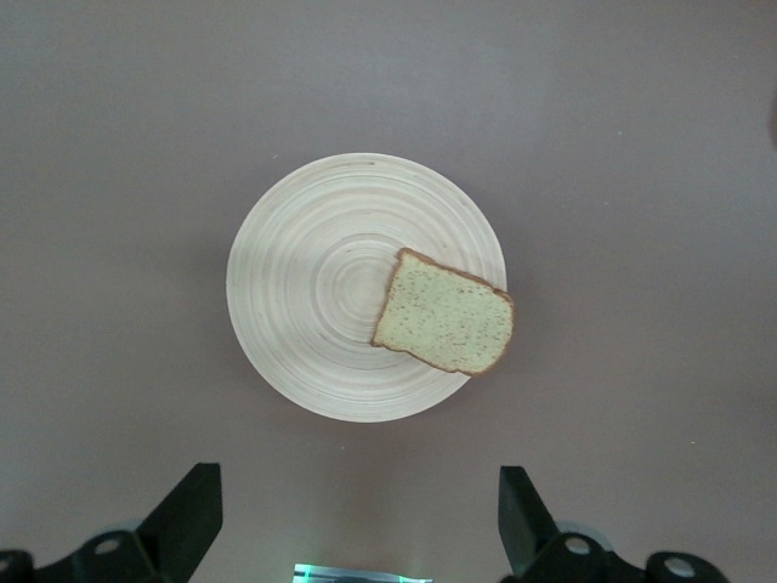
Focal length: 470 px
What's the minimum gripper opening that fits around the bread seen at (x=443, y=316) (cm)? 14.2 cm
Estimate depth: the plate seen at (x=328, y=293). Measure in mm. 533 mm
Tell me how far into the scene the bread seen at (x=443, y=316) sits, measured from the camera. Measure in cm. 51.0 cm
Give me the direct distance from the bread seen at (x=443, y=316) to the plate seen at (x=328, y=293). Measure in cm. 13.2 cm
